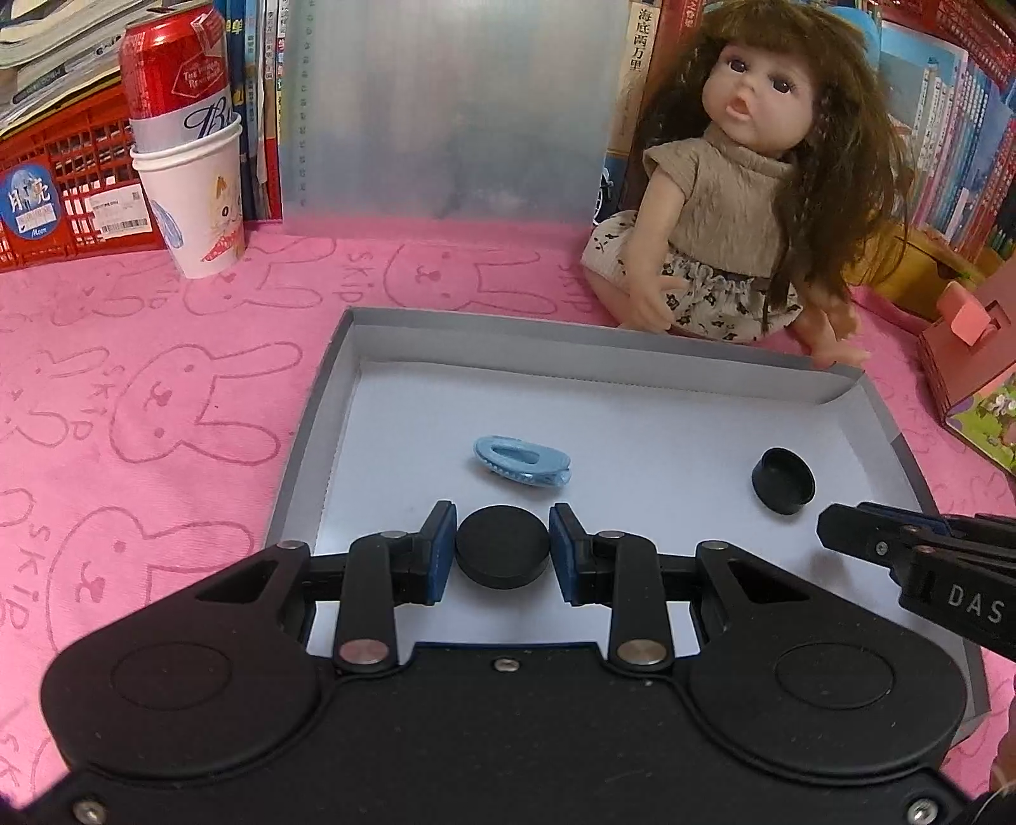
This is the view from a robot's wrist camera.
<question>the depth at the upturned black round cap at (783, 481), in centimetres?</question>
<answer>19.7 cm</answer>
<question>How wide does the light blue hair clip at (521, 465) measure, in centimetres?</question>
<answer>1.7 cm</answer>
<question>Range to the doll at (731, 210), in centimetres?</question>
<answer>24.2 cm</answer>
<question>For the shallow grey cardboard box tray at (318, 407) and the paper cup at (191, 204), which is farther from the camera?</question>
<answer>the paper cup</answer>
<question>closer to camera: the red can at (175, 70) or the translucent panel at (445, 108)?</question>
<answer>the red can</answer>
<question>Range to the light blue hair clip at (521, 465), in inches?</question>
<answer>7.3 in</answer>
